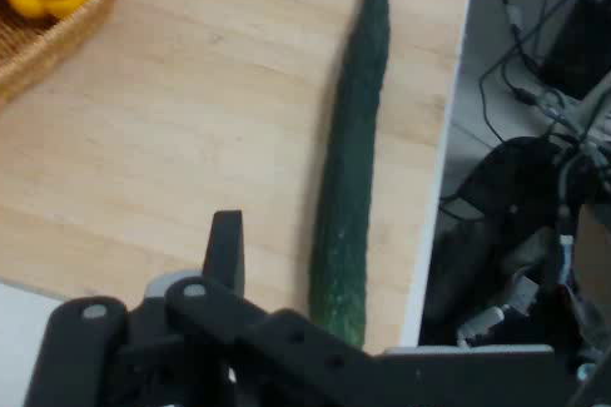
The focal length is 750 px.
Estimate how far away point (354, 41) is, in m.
0.594
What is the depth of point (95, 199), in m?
0.522
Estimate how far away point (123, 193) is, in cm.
52.7
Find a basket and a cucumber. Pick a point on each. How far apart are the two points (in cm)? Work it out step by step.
Basket: at (34, 56), depth: about 47.7 cm
Cucumber: at (349, 169), depth: about 51.9 cm
Difference in the image plane: about 21.4 cm
Depth difference = 51.9 - 47.7 = 4.2 cm
Distance = sqrt(difference in the image plane^2 + depth difference^2) = sqrt(21.4^2 + 4.2^2) = 21.8 cm
